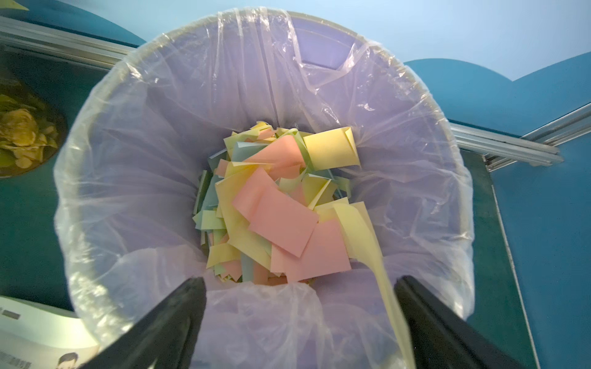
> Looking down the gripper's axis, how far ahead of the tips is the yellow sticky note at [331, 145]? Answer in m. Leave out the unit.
0.191
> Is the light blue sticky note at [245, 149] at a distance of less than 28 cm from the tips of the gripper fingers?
Yes.
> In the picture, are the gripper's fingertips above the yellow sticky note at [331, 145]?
No.
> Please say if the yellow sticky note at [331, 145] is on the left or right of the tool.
right
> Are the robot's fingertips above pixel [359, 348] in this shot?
Yes.
